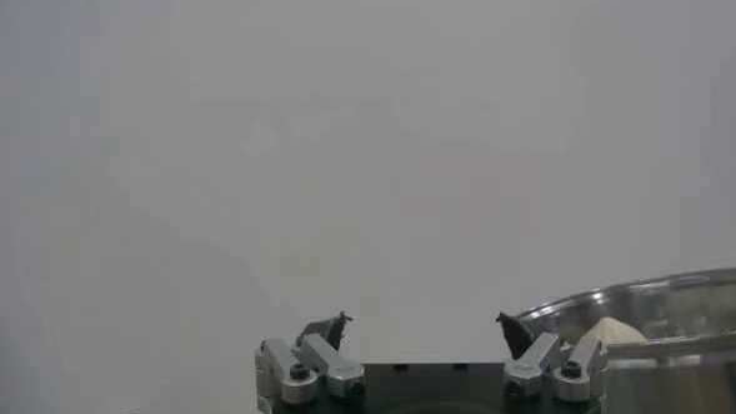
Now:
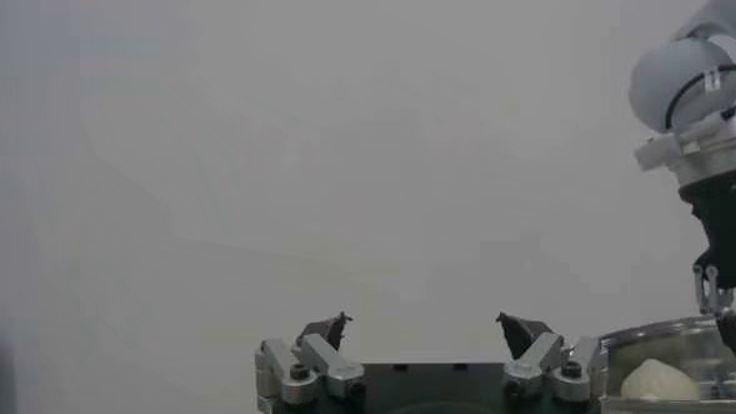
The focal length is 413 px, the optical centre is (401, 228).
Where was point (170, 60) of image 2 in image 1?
[136, 23]
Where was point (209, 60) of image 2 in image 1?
[177, 24]
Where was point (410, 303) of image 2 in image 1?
[384, 271]
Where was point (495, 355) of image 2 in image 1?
[466, 321]
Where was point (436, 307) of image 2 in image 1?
[409, 274]
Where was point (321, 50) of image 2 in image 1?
[294, 16]
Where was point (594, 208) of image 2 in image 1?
[563, 178]
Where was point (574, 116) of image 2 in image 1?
[546, 88]
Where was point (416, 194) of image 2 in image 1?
[390, 164]
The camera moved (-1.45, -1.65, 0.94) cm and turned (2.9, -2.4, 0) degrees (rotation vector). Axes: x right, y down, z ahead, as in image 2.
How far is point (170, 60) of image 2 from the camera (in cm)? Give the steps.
In image 1: (136, 23)
Lens distortion: small
Without the rotation = (136, 23) rotated by (-2.9, 2.4, 0) degrees = (165, 53)
Parallax in y = 53 - 60 = -7 px, too small to triangulate
Estimated depth ~ 70.2 cm
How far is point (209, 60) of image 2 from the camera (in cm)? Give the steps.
In image 1: (177, 24)
Lens distortion: small
Without the rotation = (177, 24) rotated by (-2.9, 2.4, 0) degrees = (204, 53)
Parallax in y = 53 - 60 = -7 px, too small to triangulate
Estimated depth ~ 70.3 cm
